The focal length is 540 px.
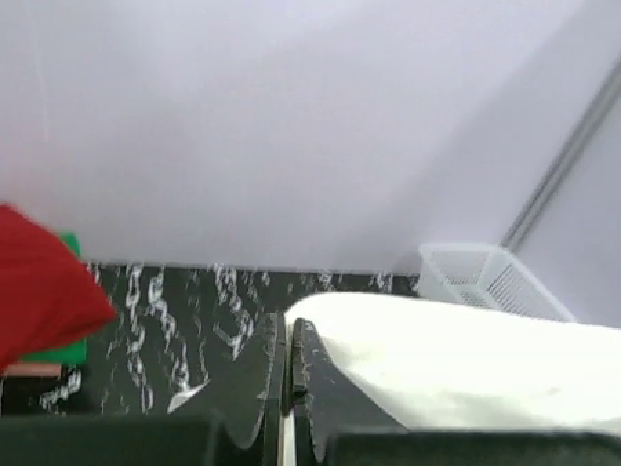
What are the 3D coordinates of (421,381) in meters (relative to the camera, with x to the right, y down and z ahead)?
(0.044, 0.059, 0.212)

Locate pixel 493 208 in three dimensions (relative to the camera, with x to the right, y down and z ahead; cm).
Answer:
(38.8, -5.1, 115.3)

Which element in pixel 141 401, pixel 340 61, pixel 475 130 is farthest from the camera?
pixel 475 130

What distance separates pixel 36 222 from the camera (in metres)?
0.76

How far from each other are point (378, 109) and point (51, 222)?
56.2cm

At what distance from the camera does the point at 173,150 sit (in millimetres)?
836

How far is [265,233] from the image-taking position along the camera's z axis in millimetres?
1002

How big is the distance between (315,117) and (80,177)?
37.7 cm

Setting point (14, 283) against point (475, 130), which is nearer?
point (14, 283)

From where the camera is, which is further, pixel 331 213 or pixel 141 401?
pixel 331 213

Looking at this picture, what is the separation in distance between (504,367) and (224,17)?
651 mm

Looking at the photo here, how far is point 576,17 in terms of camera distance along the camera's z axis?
0.91 meters

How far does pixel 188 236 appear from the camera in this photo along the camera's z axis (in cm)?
94.9

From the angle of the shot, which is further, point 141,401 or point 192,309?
point 192,309

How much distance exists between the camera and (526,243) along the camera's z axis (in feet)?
3.88

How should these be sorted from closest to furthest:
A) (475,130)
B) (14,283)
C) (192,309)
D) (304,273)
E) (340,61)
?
1. (14,283)
2. (340,61)
3. (192,309)
4. (475,130)
5. (304,273)

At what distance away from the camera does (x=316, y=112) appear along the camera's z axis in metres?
0.87

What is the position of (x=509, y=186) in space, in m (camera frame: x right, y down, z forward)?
(0.412, -0.095, 1.125)

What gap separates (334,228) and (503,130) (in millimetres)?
365

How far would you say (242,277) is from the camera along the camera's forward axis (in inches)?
39.84

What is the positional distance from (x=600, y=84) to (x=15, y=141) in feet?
3.30

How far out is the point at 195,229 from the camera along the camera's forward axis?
94.4 centimetres

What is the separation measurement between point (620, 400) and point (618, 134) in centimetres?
91.7
